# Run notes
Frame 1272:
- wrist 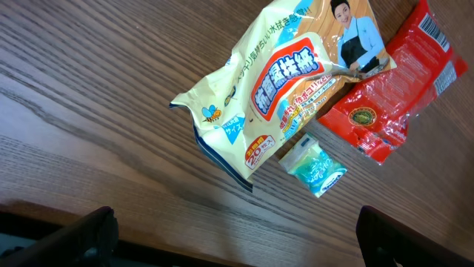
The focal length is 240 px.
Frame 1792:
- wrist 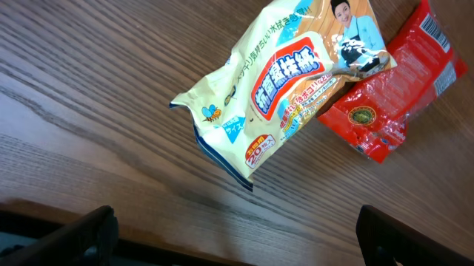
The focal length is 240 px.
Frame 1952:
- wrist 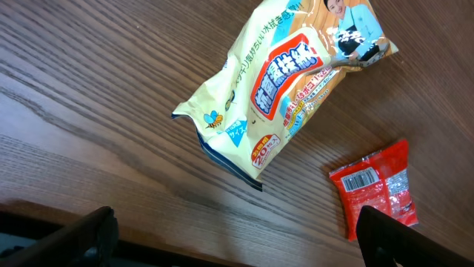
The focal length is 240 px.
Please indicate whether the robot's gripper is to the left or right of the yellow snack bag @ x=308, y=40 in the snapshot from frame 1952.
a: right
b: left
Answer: b
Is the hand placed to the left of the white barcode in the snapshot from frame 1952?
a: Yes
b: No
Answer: a
